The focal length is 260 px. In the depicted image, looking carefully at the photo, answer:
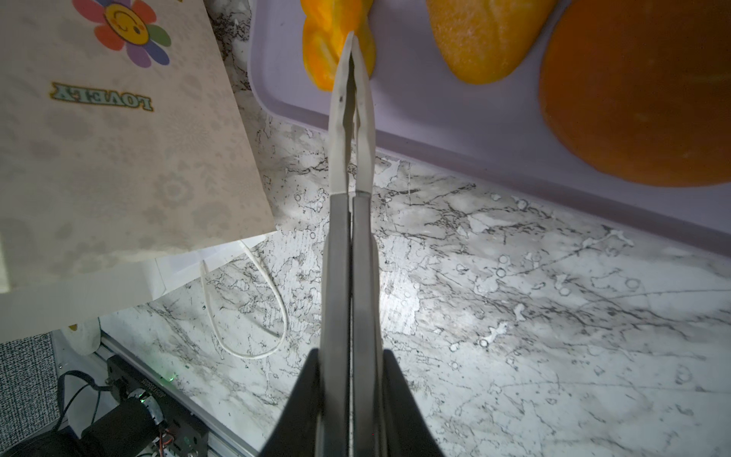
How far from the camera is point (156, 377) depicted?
351mm

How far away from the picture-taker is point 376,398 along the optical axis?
2.81 inches

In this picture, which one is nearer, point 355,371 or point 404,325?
point 355,371

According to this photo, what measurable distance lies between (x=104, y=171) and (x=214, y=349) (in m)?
0.24

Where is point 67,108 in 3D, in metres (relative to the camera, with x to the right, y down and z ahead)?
(-0.118, -0.043, 0.104)

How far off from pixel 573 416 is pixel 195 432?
0.39 meters

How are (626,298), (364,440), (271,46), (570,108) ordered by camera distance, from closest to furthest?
(364,440) → (570,108) → (626,298) → (271,46)

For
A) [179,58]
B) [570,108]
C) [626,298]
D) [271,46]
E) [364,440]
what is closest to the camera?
[364,440]

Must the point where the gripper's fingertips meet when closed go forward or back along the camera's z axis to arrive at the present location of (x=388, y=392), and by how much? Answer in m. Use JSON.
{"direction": "back", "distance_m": 0.024}

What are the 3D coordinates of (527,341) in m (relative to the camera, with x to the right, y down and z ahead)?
(0.107, 0.071, 0.158)

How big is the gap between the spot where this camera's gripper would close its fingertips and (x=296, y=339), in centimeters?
15.9

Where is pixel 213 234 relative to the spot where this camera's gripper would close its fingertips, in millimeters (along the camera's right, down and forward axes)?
(-78, -43, 50)

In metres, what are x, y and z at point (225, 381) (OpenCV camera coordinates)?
(-0.146, 0.171, 0.288)

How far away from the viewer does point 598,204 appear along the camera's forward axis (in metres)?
0.13

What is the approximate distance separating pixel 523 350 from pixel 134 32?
281mm

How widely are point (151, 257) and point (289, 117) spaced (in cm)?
12.1

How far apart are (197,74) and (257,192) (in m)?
0.08

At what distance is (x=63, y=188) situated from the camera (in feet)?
0.32

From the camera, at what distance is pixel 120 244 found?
0.11 meters

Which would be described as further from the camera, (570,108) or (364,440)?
(570,108)

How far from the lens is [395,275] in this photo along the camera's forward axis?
0.606 feet

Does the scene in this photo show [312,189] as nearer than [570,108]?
No

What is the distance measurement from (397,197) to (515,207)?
7.0 cm

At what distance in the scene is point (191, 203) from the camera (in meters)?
0.14

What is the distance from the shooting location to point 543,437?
0.539 feet

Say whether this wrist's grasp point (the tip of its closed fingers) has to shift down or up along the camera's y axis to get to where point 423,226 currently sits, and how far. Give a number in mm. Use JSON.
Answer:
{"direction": "up", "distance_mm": 46}

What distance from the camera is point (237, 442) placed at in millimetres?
301
